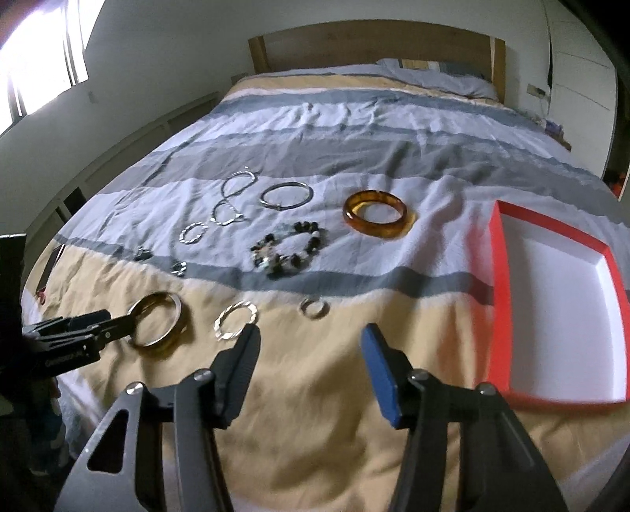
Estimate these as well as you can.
In this image, the depth of pixel (x=497, y=375) is roughly 11.3 cm.
From pixel (x=131, y=227) to pixel (x=360, y=420) it is 43.9 cm.
Looking through the camera, pixel (x=234, y=404) is about 7.0 cm away.
The straight-line distance between pixel (x=455, y=136) and pixel (x=234, y=404) is 59.8 cm.
Pixel (x=131, y=227) is at a depth of 33.8 cm.
Relative to the camera, pixel (x=133, y=168) sits at a depth of 62.3 cm.
